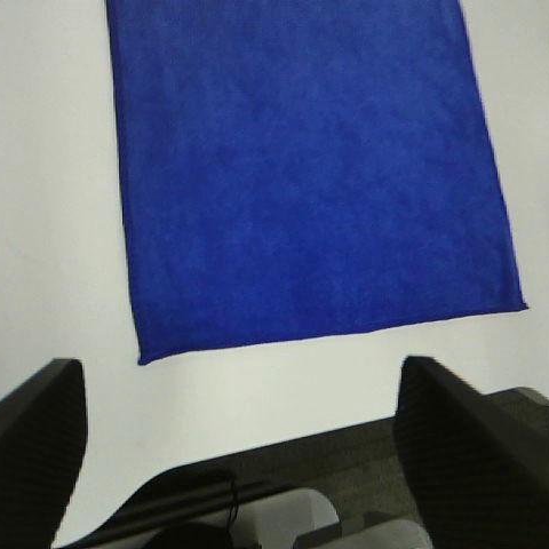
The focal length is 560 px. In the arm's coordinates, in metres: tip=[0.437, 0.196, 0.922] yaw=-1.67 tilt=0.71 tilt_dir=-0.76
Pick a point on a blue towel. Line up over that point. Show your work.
Blue towel: pixel (310, 188)
Going straight down, the gripper lands at: (55, 367)
Gap right in the picture ~ 0.164 m
Gap up in the picture ~ 0.121 m
Picture right, in the arm's axes = (cos(yaw), sin(yaw)) = (cos(-1.67), sin(-1.67)) = (-0.099, -0.995)
Picture up, in the arm's axes = (-sin(yaw), cos(yaw)) = (0.995, -0.099)
Move = gap right * picture right + gap up * picture up = 0.164 * (-0.099, -0.995) + 0.121 * (0.995, -0.099) = (0.104, -0.175) m
New position = tip + move = (0.437, 0.196) + (0.104, -0.175) = (0.541, 0.021) m
Length of the move = sqrt(0.104**2 + (-0.175)**2) = 0.204 m
Lined up already (within 0.02 m)? 0.204 >= 0.02, so no
